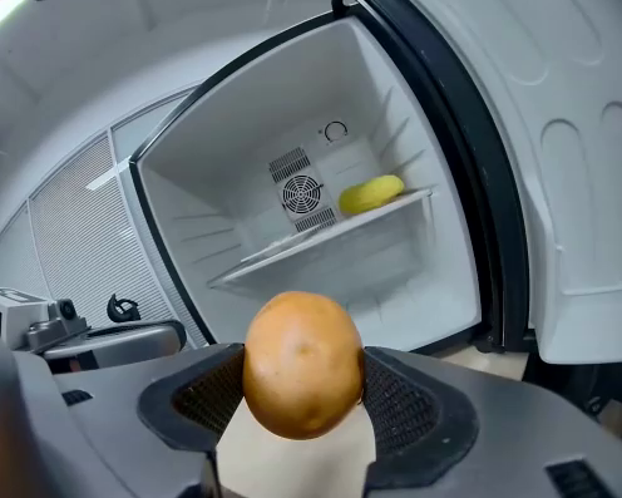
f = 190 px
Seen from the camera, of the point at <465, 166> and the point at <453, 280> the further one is the point at <453, 280>.
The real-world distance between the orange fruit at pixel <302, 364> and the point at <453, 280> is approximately 0.25 m.
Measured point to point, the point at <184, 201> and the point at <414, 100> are 0.37 m apart.
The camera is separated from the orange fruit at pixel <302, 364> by 0.07 m.
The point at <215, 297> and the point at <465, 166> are 0.37 m apart.
